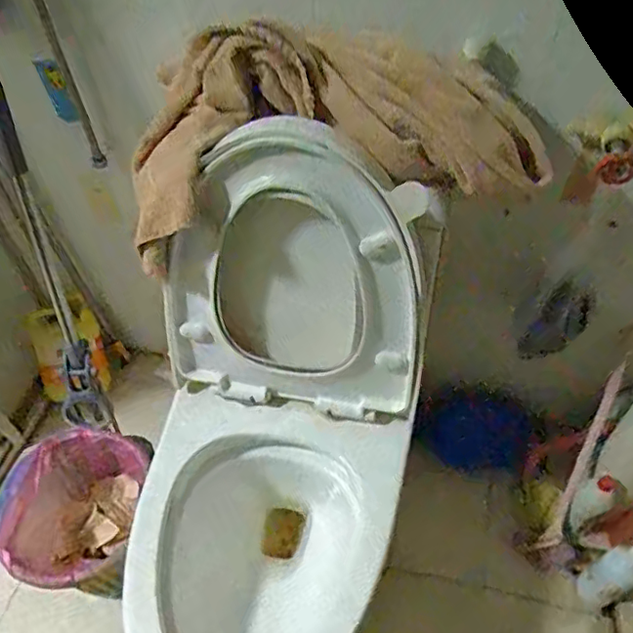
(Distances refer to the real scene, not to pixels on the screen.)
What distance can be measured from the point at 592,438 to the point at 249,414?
655mm

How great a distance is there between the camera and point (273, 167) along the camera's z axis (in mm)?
682

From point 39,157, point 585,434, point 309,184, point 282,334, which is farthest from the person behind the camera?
point 585,434

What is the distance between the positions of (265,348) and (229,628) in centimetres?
49.7

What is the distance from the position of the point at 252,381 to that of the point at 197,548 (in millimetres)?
307

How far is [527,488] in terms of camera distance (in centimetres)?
117.2

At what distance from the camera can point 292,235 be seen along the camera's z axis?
0.77m

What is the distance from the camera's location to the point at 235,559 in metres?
1.00

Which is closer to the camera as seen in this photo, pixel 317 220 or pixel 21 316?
pixel 317 220

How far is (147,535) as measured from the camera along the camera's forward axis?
0.86 m

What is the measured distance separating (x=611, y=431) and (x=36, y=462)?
1069 mm

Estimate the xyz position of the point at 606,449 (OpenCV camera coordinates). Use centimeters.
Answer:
(54.2, 25.0, 108.4)

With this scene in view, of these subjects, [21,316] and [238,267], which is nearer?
[238,267]

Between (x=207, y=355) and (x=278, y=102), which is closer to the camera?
(x=278, y=102)

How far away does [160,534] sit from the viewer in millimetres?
885

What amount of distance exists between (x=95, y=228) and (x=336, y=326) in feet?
2.14

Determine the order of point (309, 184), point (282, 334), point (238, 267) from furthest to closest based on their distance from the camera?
point (282, 334) > point (238, 267) > point (309, 184)

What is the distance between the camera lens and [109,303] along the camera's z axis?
4.570 feet

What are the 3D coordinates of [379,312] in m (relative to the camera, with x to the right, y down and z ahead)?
(0.085, -0.006, 0.782)

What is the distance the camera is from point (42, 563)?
107.5cm

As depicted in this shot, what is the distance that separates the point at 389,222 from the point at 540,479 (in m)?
0.74

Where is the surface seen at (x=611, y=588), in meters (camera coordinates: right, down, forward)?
(0.536, 0.493, 1.049)

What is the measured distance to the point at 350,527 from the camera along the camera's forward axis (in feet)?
3.00
